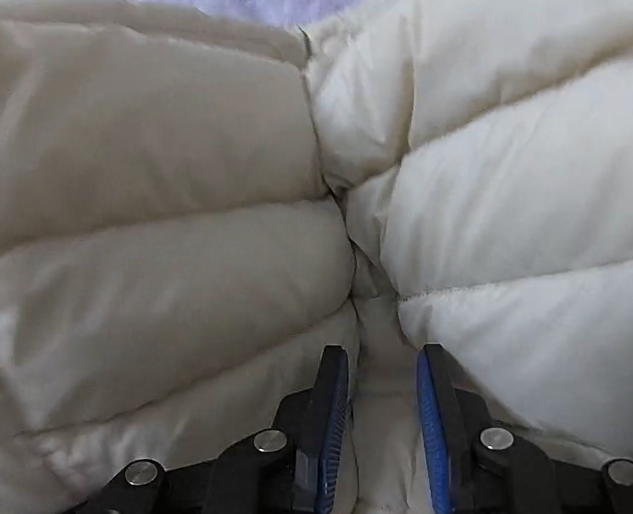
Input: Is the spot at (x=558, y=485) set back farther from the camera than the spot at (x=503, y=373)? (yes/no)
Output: no
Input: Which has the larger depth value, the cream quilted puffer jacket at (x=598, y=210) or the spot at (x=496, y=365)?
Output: the spot at (x=496, y=365)
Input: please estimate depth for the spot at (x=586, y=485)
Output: about 5.9 cm
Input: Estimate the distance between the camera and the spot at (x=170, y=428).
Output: about 9.9 cm
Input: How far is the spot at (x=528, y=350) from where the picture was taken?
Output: about 8.9 cm
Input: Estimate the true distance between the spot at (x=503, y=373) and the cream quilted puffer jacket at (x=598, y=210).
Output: about 4.7 cm
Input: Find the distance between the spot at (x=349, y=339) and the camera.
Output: about 15.2 cm
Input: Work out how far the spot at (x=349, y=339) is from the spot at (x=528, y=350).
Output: about 7.3 cm
